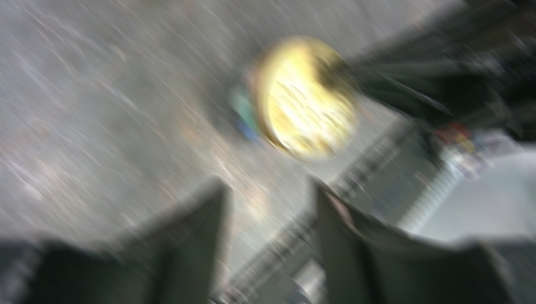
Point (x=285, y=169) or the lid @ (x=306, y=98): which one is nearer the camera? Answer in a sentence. Between point (x=285, y=169) and the lid @ (x=306, y=98), the one that comes first in depth is the lid @ (x=306, y=98).
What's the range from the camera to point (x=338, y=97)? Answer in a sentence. In camera coordinates, point (x=338, y=97) has a depth of 207 millimeters.
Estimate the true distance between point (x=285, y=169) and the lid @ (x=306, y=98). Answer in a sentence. A straight line from point (x=285, y=169) to the lid @ (x=306, y=98) would be 93 millimeters long.
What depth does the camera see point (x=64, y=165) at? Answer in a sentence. In this image, the depth of point (x=64, y=165) is roughly 178 millimeters.
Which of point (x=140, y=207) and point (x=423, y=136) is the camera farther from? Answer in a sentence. Depth comparison of point (x=140, y=207) and point (x=423, y=136): the farther is point (x=423, y=136).
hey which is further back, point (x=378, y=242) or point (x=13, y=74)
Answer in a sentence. From the camera's viewpoint, the farther of point (x=378, y=242) and point (x=13, y=74) is point (x=13, y=74).
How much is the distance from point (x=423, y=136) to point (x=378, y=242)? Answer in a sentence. The distance separating point (x=423, y=136) and point (x=378, y=242) is roughly 355 millimeters.
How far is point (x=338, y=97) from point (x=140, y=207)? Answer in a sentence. Measured point to point, point (x=338, y=97) and point (x=140, y=207) are 171 millimeters apart.
